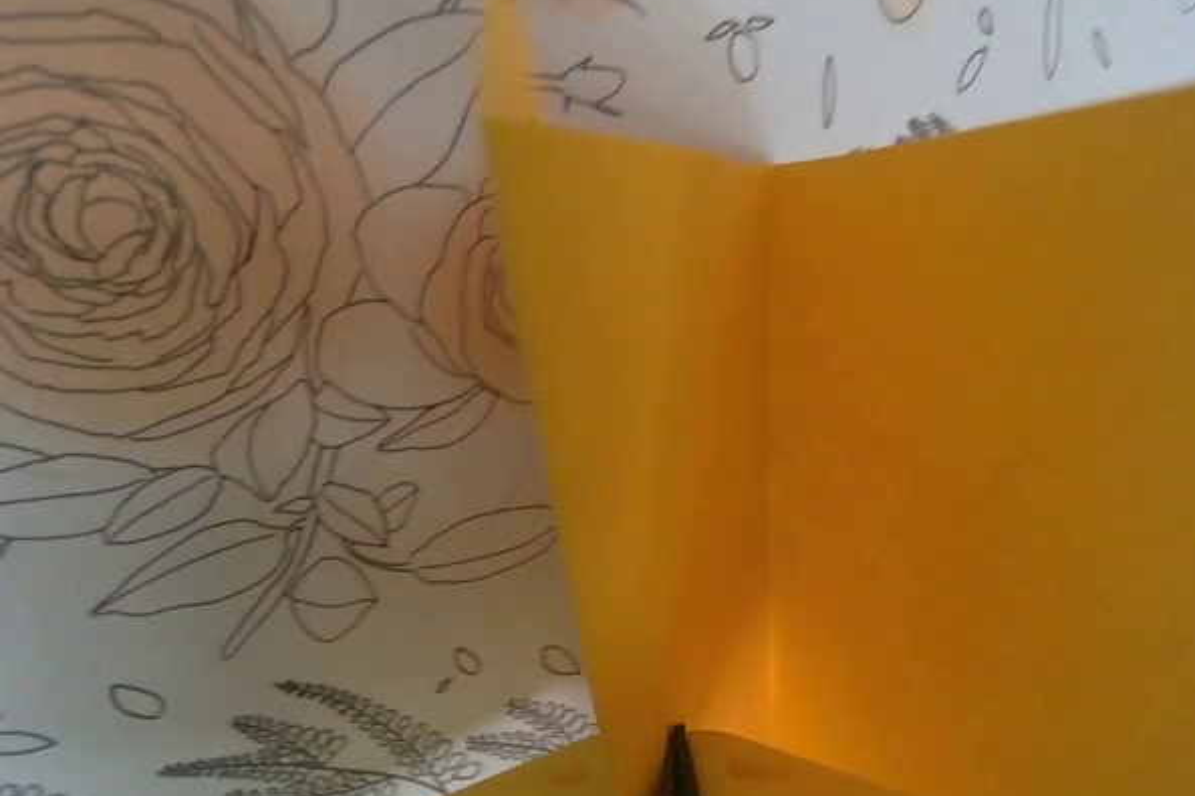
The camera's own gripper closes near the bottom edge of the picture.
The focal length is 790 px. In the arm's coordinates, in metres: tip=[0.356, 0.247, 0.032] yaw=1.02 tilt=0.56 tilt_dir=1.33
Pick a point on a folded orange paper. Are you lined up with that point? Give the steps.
Folded orange paper: pixel (968, 488)
Going straight down, the gripper lands at: (660, 766)
Offset right in the image ~ 0.029 m
Offset up in the image ~ 0.033 m
Image right, in the arm's axes = (cos(yaw), sin(yaw)) = (cos(1.02), sin(1.02)) = (0.523, 0.852)
Image up, in the arm's axes = (-sin(yaw), cos(yaw)) = (-0.852, 0.523)
Move = offset right * image right + offset up * image up = 0.029 * (0.523, 0.852) + 0.033 * (-0.852, 0.523) = (-0.013, 0.042) m
Goal = tip + move = (0.356, 0.247) + (-0.013, 0.042) = (0.343, 0.289) m
Distance to move = sqrt((-0.013)**2 + 0.042**2) = 0.044 m
Lined up (within 0.02 m)? 0.044 >= 0.02, so no
